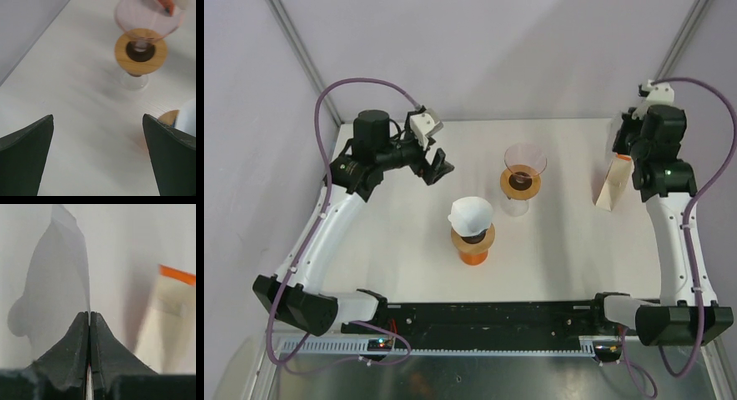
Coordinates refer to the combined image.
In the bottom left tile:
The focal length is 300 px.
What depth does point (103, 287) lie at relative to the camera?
0.512m

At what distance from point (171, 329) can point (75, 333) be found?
397 mm

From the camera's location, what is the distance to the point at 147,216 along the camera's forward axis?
545mm

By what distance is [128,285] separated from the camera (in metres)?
0.511

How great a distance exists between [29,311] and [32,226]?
0.537 feet

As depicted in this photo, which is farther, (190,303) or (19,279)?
(19,279)

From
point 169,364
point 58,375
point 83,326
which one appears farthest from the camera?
point 169,364

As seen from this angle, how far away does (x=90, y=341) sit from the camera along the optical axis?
106 millimetres

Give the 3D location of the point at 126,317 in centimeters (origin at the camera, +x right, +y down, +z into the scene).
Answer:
(4.6, 2.4, 49.6)

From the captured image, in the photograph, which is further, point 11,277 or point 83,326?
point 11,277

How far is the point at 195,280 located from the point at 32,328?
270 mm

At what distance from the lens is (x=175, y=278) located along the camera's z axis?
37.4cm

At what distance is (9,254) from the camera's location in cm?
53.7

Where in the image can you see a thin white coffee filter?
(66, 278)

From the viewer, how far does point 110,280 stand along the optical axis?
0.515 metres

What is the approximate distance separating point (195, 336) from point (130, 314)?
0.353 ft

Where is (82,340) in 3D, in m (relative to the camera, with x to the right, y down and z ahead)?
(-0.005, 0.013, 0.105)

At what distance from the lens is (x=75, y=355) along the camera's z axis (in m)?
0.091
